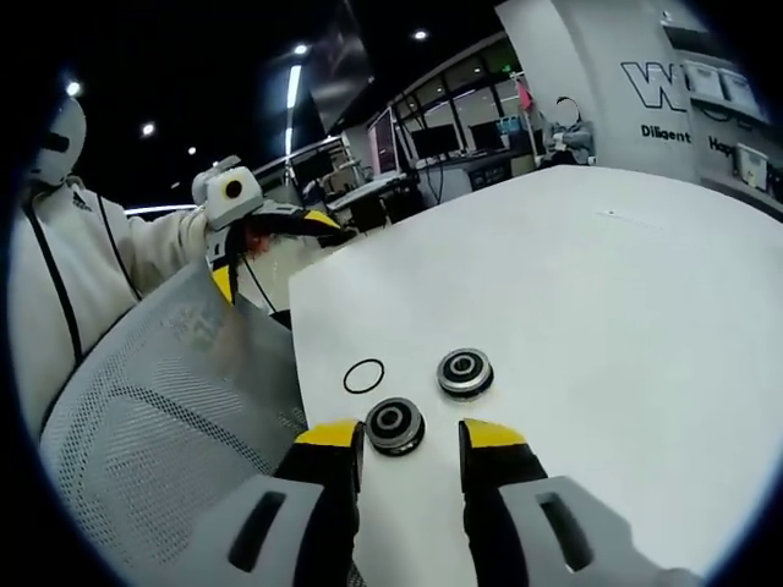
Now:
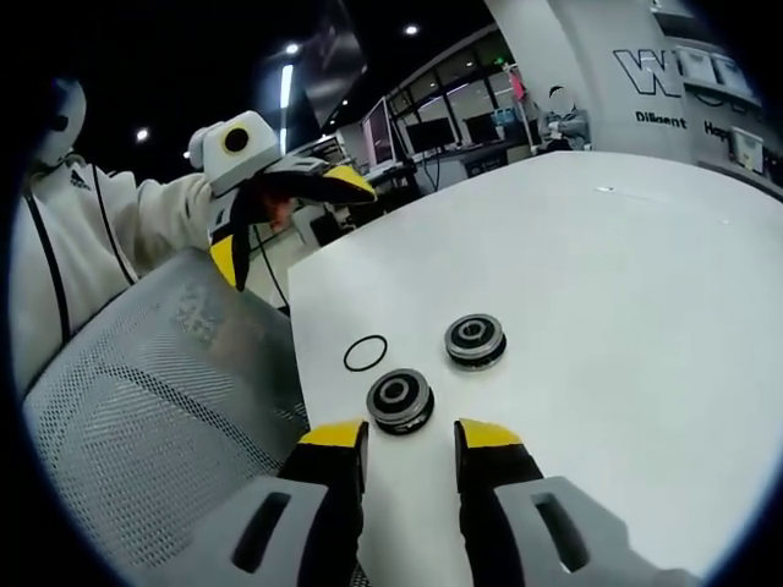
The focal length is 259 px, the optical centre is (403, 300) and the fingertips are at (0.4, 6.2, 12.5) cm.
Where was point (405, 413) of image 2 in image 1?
[399, 439]
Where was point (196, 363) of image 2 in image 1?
[203, 381]
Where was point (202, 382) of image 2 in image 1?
[208, 397]
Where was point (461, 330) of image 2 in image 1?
[453, 365]
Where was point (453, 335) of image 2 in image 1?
[445, 369]
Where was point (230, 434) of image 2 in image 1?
[236, 447]
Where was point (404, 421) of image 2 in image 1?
[398, 445]
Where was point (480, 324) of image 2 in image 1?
[470, 359]
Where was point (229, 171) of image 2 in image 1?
[226, 212]
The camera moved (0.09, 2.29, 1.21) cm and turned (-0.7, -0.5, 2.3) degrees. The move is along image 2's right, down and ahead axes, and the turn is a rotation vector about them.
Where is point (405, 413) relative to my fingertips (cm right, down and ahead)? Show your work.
Same point in image 1: (399, 439)
Lens distortion: too large to triangulate
Depth: about 14.2 cm
Right of the camera: about 0.1 cm
Down from the camera: about 6.7 cm
From the fingertips = (right, down, depth) - fingertips = (0.1, 6.7, 14.2) - (0.4, 6.2, 12.5) = (-0.3, 0.5, 1.7) cm
Between the fingers? no
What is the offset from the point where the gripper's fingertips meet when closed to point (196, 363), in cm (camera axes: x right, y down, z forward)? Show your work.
Same point in image 1: (203, 381)
Lens distortion: too large to triangulate
Depth: about 16.1 cm
Right of the camera: about -17.3 cm
Down from the camera: about 5.4 cm
From the fingertips = (right, down, depth) - fingertips = (-17.3, 5.4, 16.1) - (0.4, 6.2, 12.5) = (-17.7, -0.8, 3.6) cm
Between the fingers? no
